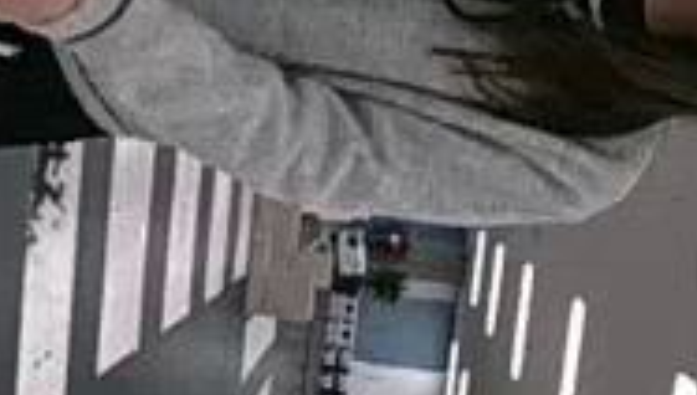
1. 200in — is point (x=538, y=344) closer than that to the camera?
No.
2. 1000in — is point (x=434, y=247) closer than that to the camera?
Yes.
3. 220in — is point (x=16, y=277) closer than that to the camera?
Yes.
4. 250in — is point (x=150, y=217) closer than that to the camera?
Yes.
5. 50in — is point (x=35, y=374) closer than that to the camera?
No.
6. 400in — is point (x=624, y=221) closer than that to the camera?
Yes.
